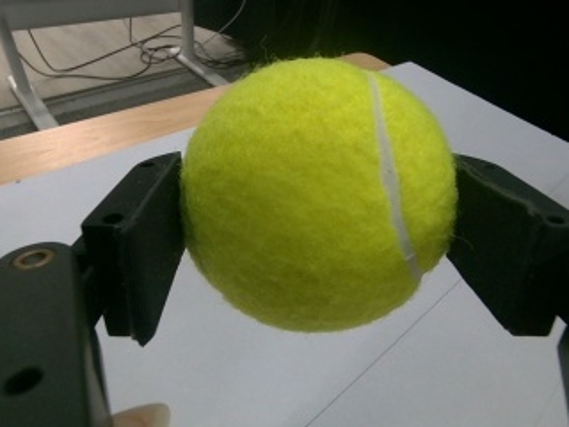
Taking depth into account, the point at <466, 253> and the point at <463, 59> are 128.6 centimetres apart.
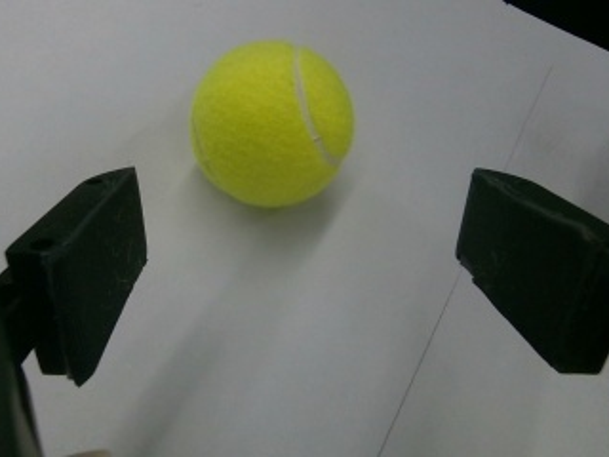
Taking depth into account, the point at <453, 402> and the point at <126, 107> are 20.0 centimetres apart.
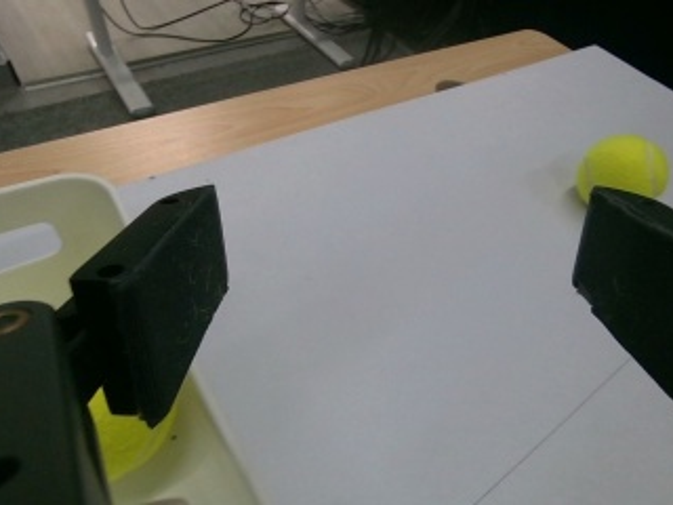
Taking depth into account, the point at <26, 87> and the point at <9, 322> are 184.2 centimetres apart.
